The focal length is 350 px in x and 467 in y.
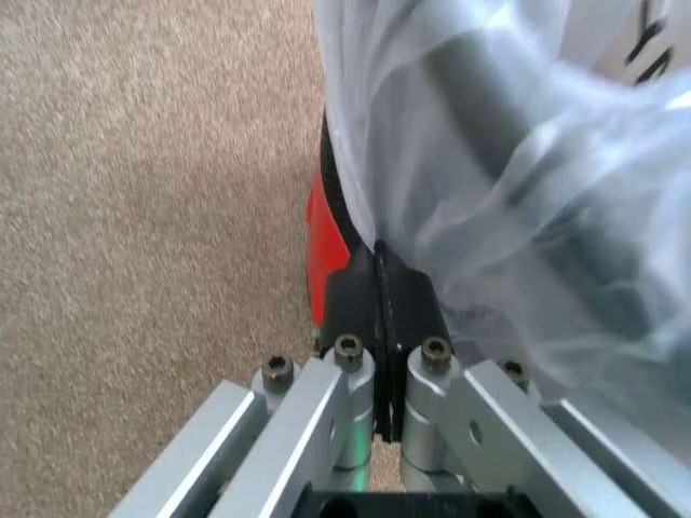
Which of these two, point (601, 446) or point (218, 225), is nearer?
point (601, 446)

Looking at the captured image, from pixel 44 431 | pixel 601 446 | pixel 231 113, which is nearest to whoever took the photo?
pixel 601 446

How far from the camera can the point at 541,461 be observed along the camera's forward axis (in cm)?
6.1

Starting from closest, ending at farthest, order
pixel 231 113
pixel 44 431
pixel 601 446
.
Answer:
pixel 601 446, pixel 44 431, pixel 231 113

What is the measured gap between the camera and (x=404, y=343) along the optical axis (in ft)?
0.320

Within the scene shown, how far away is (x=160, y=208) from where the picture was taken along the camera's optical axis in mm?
300

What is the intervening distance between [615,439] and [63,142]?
1.265 feet

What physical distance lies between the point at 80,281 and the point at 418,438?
293mm

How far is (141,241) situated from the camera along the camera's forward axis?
0.292 m

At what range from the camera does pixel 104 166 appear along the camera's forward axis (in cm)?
29.8

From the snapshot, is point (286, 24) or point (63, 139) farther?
point (286, 24)

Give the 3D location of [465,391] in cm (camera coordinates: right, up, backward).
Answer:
(2.8, -2.1, -7.9)

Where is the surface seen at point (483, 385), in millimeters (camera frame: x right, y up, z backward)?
(31, -20, -76)

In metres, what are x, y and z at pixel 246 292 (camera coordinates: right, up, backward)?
(-0.082, -0.018, -0.299)

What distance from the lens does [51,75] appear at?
30.6 centimetres

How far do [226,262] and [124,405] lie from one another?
0.363 ft

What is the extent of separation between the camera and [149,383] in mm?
270

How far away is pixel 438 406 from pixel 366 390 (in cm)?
1.9

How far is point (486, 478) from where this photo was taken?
0.246 ft

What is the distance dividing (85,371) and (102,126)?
159mm

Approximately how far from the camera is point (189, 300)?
0.289 m
